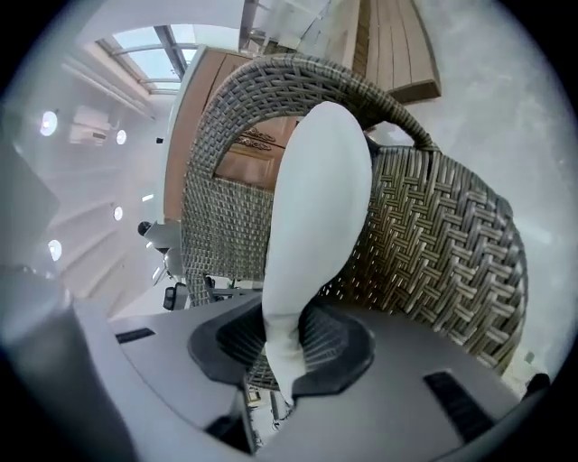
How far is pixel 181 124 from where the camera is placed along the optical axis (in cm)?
27.4

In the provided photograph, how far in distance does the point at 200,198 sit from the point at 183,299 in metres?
2.202

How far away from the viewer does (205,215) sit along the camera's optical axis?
0.330m

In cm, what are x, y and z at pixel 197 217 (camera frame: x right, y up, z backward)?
(-24.6, 3.3, -33.1)

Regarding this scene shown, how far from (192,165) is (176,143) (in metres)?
0.140

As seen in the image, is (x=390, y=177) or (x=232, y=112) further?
(x=232, y=112)

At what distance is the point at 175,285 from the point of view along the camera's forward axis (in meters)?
1.731

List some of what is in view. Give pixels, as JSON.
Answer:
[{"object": "woven chair", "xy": [434, 243]}, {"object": "white cushion", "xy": [316, 198]}]

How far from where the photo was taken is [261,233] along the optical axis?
360 millimetres

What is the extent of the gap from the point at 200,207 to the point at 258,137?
266mm

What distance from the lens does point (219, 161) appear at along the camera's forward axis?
26.3 cm

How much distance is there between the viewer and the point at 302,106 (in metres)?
0.138

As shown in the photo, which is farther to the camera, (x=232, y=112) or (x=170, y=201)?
(x=170, y=201)

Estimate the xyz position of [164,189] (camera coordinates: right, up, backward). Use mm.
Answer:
(-373, 119, -323)

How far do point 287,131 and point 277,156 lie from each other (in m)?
0.094

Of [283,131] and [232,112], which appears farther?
[283,131]

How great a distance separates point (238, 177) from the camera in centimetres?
39.3

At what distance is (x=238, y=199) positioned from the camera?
1.051 feet
